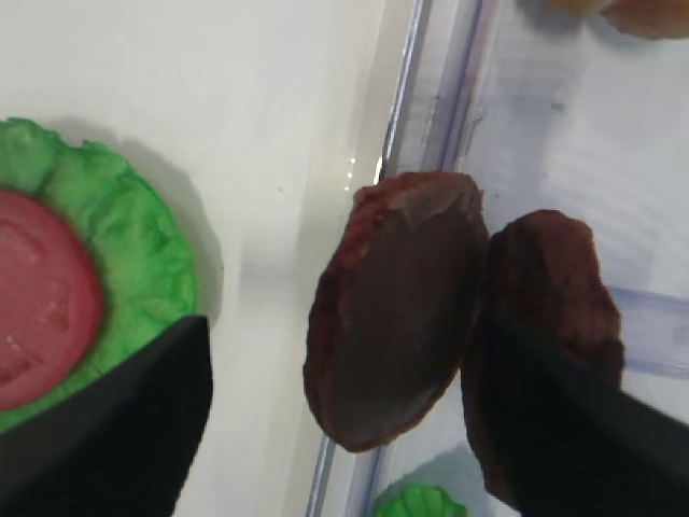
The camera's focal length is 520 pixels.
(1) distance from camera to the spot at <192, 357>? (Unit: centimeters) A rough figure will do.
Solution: 11 centimeters from the camera.
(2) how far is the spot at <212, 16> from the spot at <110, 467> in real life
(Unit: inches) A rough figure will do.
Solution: Roughly 7 inches.
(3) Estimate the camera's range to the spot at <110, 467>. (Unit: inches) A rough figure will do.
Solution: Its depth is about 3 inches.
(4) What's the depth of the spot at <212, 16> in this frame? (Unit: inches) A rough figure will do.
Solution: That's 8 inches.
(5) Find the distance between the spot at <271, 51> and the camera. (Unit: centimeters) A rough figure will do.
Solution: Approximately 20 centimeters.
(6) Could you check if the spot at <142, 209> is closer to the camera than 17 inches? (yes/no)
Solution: yes
